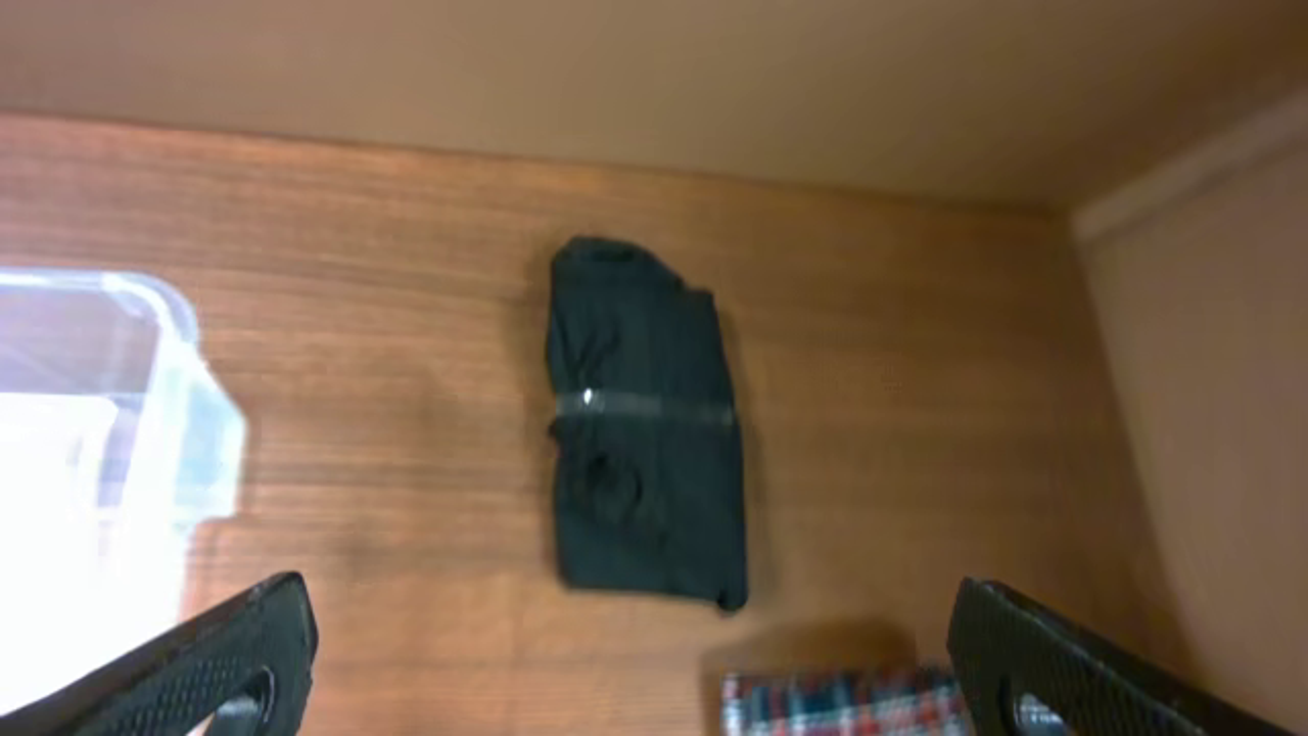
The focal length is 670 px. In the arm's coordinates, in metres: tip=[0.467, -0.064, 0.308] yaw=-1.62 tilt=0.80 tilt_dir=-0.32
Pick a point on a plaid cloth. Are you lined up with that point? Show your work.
Plaid cloth: at (906, 702)
Where the gripper would land, going straight down: (503, 600)
Gap right in the picture: about 0.226 m
Gap up in the picture: about -0.054 m
Picture right, in the arm's axes = (cos(yaw), sin(yaw)) = (cos(-1.62), sin(-1.62)) = (-0.049, -0.999)
Picture up, in the arm's axes = (-sin(yaw), cos(yaw)) = (0.999, -0.049)
Move = gap right * picture right + gap up * picture up = 0.226 * (-0.049, -0.999) + (-0.054) * (0.999, -0.049) = (-0.065, -0.223) m
Goal = tip + move = (0.467, -0.064) + (-0.065, -0.223) = (0.402, -0.287) m
Distance to move = sqrt((-0.065)^2 + (-0.223)^2) = 0.232 m
Lined up (within 0.02 m)? 0.232 >= 0.02, so no
